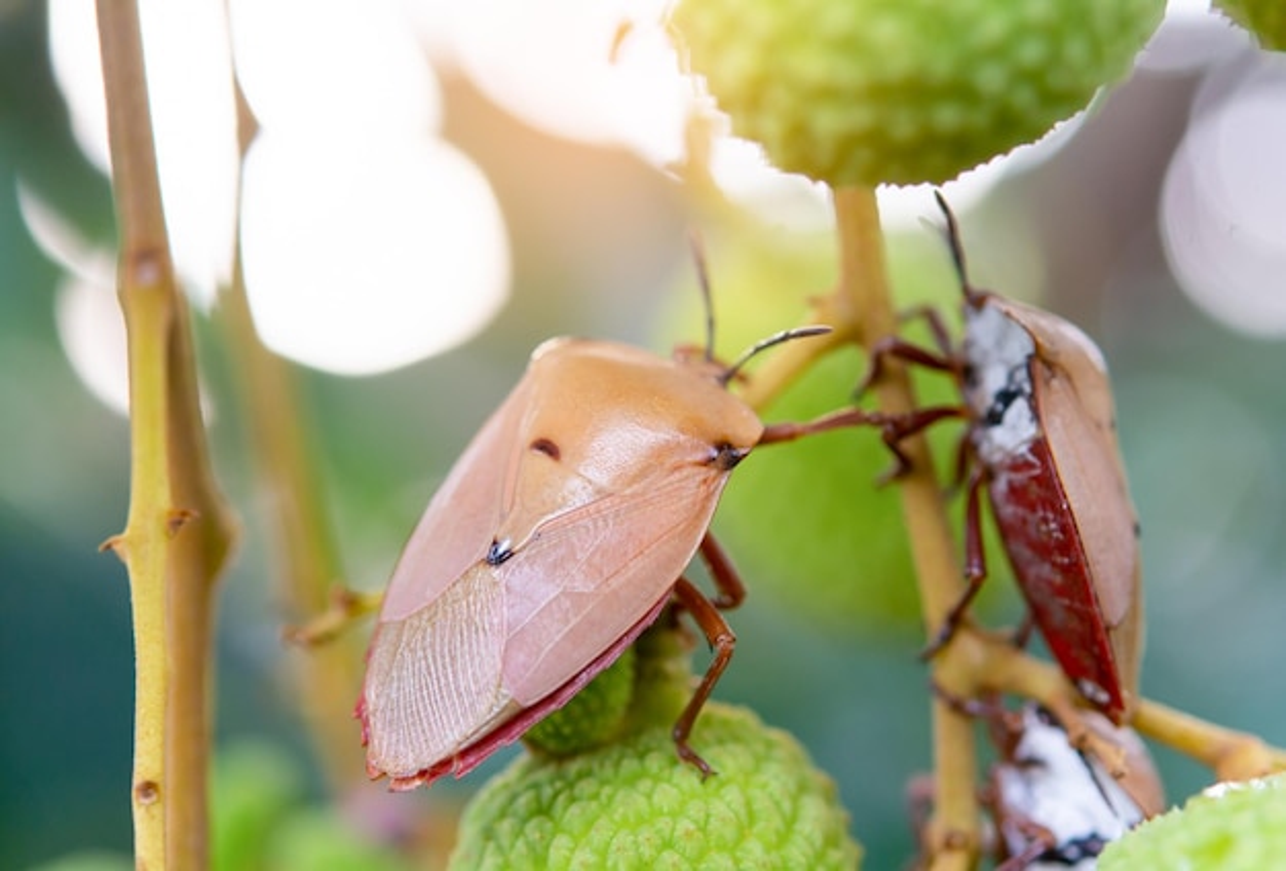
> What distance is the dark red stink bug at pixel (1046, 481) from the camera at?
12.5 centimeters from the camera.
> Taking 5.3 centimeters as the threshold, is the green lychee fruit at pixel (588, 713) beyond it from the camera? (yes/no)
Yes
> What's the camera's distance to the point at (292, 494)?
It's 16.3 centimeters away.
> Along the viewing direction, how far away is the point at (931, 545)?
The point at (931, 545) sits about 13.1 centimeters away.
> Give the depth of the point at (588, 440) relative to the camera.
The depth is 12.3 centimeters.
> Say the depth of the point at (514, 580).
It's 11.9 centimeters away.
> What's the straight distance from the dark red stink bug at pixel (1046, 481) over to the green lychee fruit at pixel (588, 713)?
My estimate is 2.7 centimeters.
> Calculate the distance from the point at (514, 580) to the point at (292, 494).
Roughly 4.8 centimeters in a straight line.
